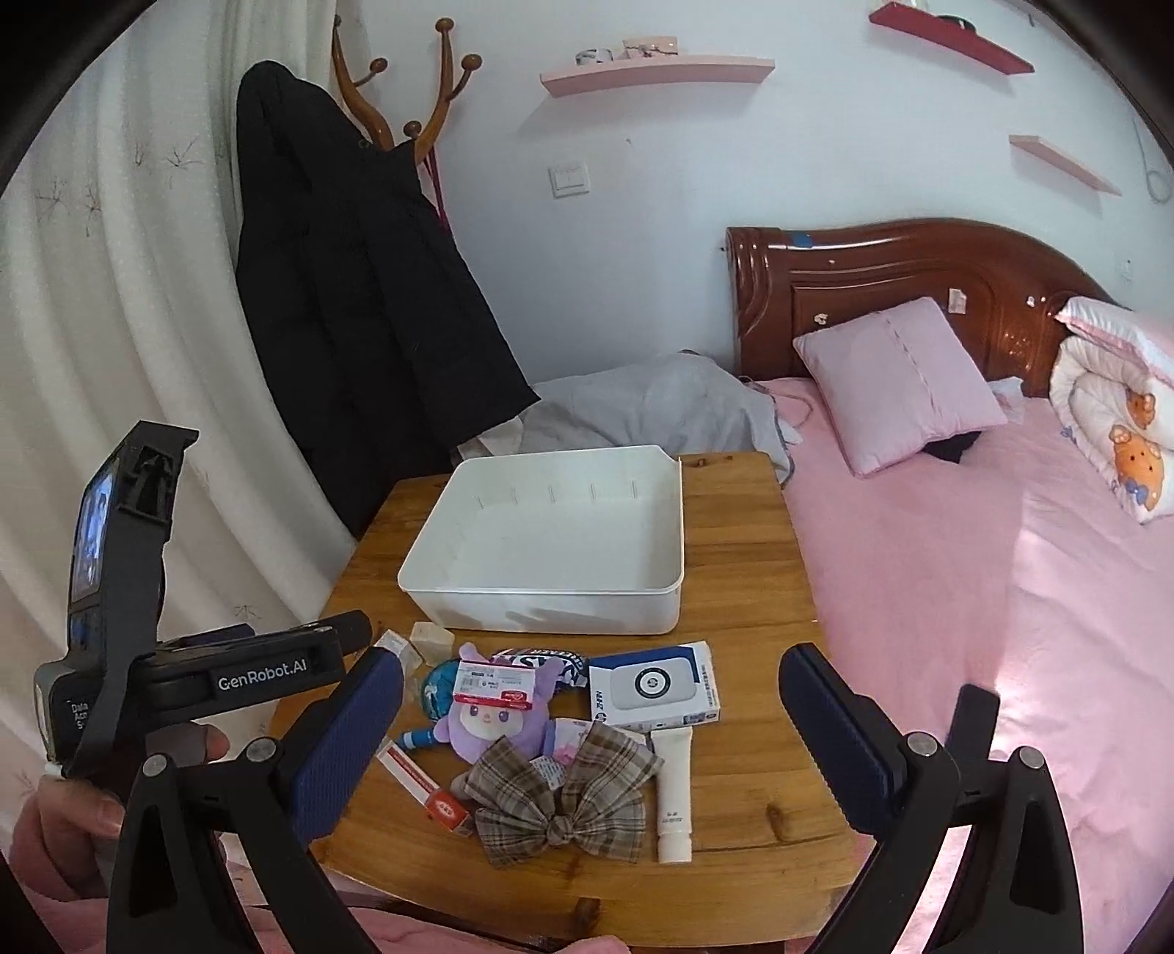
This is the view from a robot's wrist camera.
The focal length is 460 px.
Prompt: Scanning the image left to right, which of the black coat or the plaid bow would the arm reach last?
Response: The plaid bow.

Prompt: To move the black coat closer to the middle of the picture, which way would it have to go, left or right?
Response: Right.

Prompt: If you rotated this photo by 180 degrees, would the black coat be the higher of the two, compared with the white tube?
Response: No.

